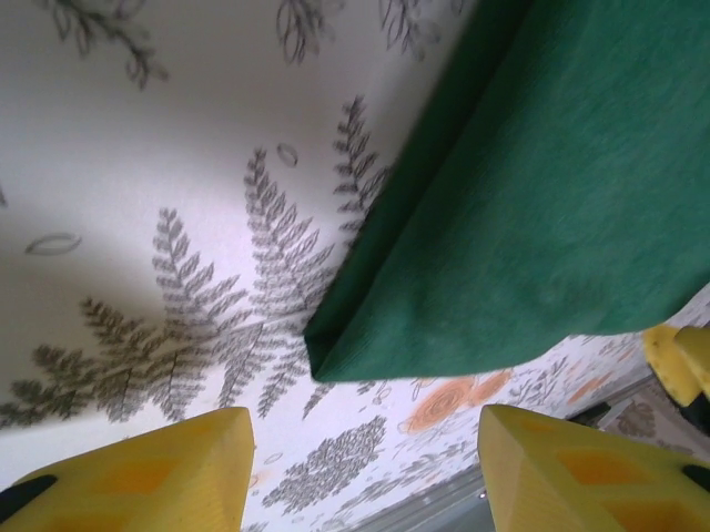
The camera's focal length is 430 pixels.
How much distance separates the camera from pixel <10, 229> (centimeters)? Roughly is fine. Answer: ~6 centimeters
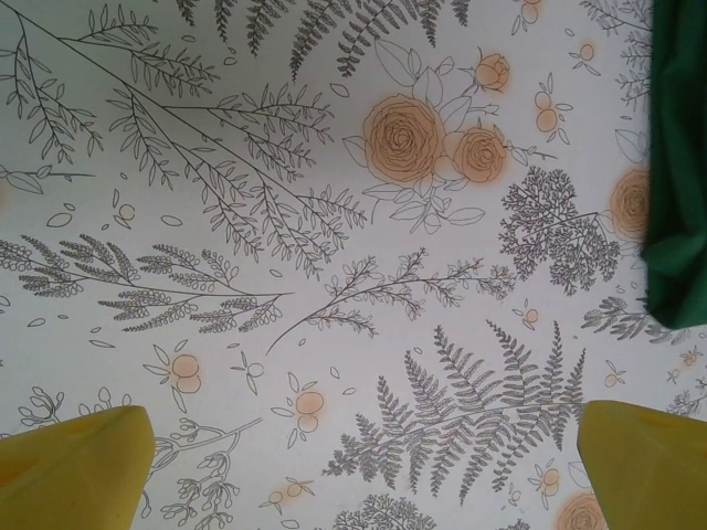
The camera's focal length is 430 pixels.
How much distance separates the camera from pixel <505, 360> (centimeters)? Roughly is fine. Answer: ~23 centimeters
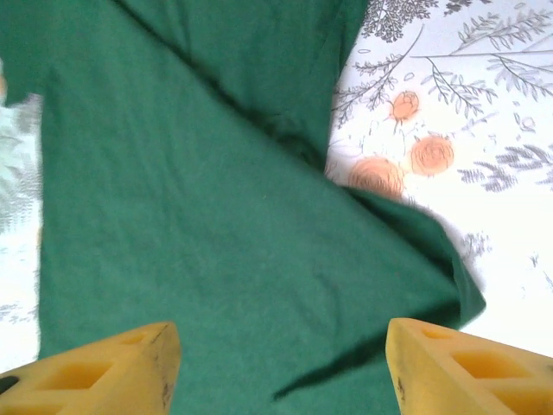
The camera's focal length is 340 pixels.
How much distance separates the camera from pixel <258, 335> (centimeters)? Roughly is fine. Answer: ~28 centimeters
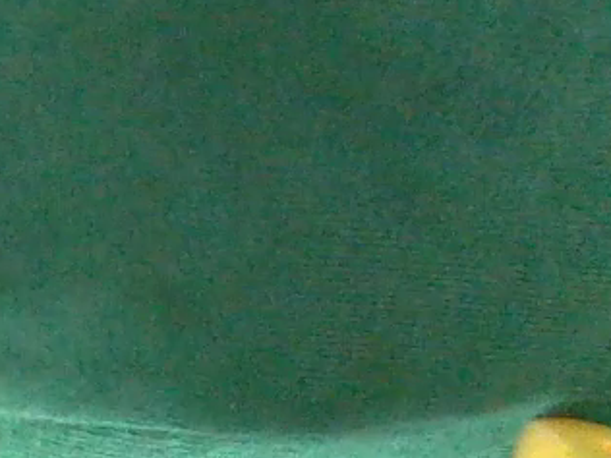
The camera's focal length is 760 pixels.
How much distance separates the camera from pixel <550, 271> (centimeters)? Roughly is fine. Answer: ~8 centimeters
